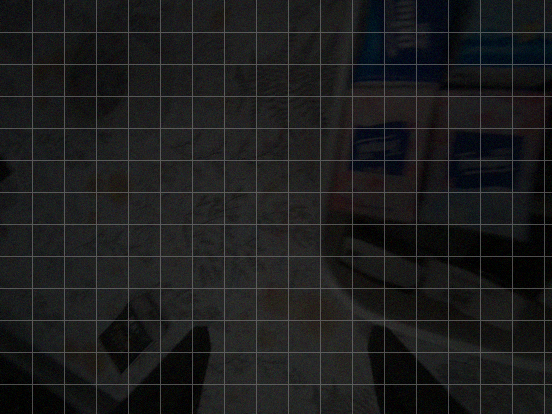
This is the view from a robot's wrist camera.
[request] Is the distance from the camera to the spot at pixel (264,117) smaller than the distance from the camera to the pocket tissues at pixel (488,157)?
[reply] no
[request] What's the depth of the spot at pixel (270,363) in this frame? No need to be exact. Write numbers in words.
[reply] twenty-three centimetres
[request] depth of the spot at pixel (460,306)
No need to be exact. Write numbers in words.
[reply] twelve centimetres
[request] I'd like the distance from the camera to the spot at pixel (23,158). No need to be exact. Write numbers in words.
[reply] thirty-five centimetres
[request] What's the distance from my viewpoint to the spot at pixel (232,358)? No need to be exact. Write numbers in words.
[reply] twenty-four centimetres
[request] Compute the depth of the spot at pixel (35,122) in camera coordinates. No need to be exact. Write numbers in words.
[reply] thirty-four centimetres
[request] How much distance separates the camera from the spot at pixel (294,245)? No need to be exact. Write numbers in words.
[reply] twenty-two centimetres
